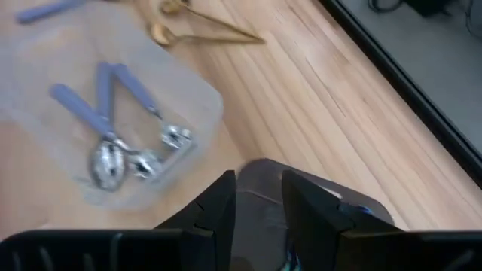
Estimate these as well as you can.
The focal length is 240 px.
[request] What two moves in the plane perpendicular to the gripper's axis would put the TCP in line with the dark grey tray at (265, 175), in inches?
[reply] right by 0.8 in, down by 3.6 in
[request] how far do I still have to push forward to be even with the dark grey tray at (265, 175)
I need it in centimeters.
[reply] 16.6 cm
